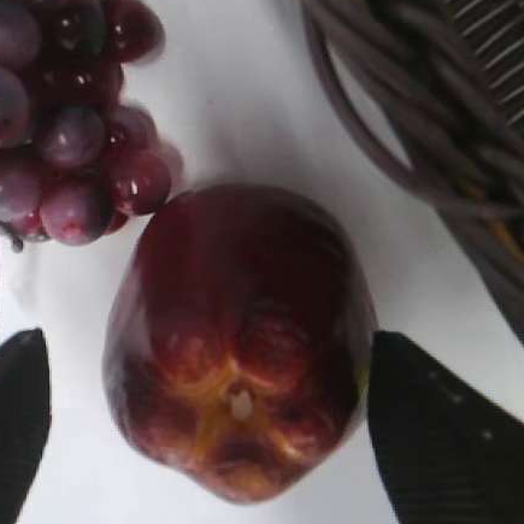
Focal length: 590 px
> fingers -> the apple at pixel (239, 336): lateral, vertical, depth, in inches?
Right: 0.2 in, up: 0.6 in, back: 0.3 in.
